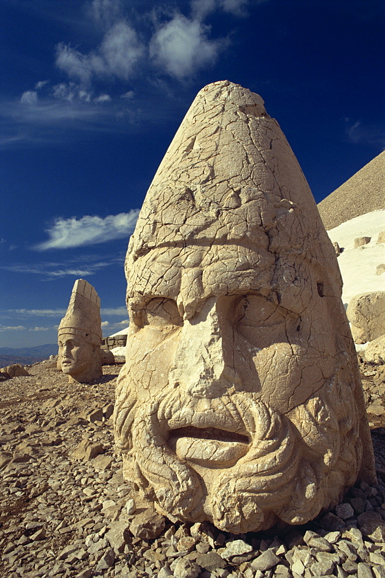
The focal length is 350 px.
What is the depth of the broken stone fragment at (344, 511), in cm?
220.1
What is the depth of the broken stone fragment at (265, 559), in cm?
189.2
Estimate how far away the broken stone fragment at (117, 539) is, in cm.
227.1
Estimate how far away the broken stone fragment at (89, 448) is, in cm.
394.3
